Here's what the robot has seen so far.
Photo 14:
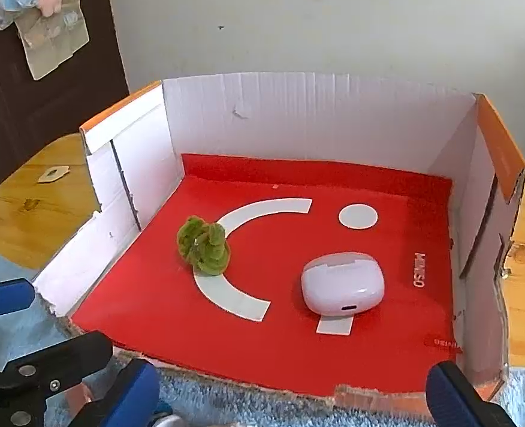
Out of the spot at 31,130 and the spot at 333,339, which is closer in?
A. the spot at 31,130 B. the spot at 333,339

B

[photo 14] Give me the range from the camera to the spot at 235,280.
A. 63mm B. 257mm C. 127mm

B

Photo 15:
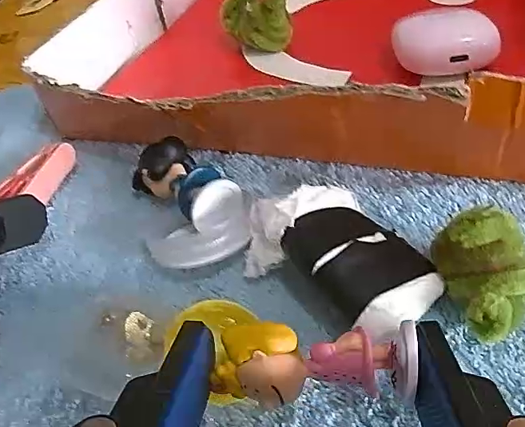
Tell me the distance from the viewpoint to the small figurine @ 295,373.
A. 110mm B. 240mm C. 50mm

A

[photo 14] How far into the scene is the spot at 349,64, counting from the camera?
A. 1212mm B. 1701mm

A

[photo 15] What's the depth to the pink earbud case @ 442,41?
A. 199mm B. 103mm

A

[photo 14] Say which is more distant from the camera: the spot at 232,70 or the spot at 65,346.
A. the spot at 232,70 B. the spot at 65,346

A

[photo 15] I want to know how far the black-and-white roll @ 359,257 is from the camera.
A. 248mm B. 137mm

B

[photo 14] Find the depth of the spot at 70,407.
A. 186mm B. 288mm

A

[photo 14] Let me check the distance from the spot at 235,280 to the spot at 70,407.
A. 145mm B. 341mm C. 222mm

A

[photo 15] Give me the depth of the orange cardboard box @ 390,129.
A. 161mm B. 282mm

A

